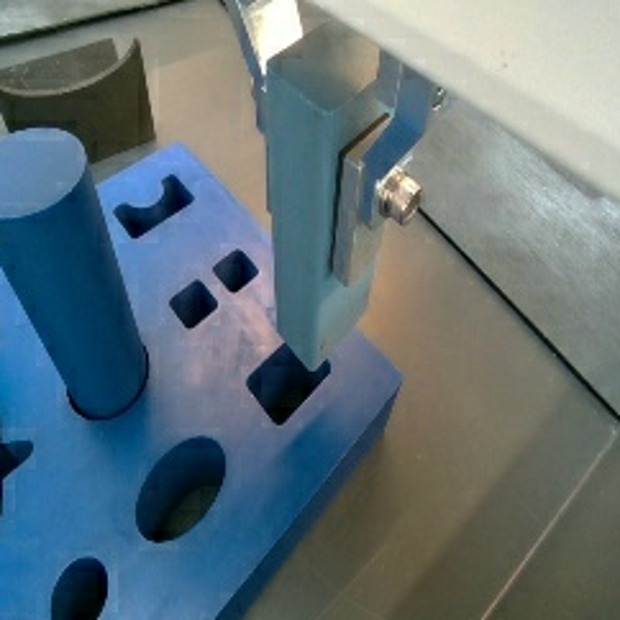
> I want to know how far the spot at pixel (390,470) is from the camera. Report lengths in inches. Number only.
10
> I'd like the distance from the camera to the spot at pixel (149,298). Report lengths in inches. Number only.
10
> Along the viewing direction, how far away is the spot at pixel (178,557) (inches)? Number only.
7
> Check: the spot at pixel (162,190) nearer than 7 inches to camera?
Nope.
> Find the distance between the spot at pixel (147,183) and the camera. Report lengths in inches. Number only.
12
